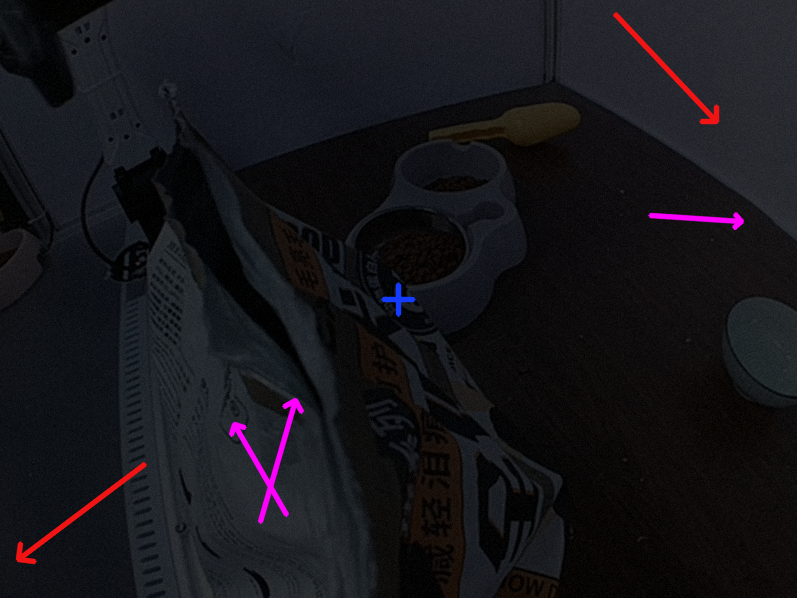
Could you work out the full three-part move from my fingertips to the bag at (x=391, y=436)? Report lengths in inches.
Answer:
Left by 0.0in, then up by 0.7in, then forward by 0.8in
